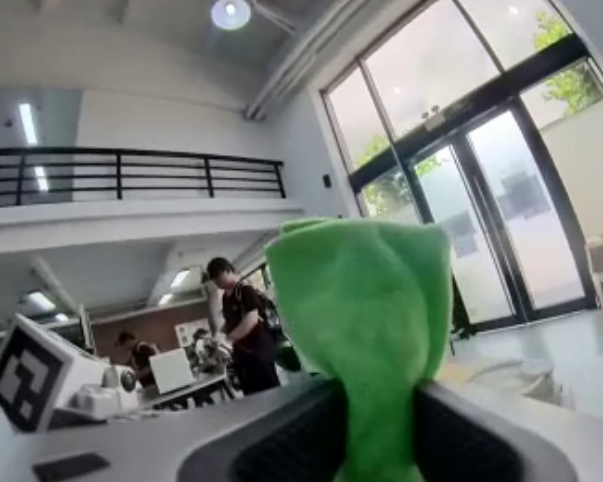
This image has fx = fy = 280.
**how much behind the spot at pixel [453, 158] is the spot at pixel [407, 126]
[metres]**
0.48 metres

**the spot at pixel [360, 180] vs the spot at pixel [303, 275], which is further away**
The spot at pixel [360, 180]

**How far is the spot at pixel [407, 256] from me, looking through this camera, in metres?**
0.10 metres

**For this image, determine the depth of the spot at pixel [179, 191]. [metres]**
4.00 metres

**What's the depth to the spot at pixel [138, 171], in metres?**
3.72 metres

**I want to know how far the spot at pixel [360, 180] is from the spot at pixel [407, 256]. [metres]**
4.11 metres

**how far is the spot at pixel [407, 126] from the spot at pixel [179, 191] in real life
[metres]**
3.28 metres

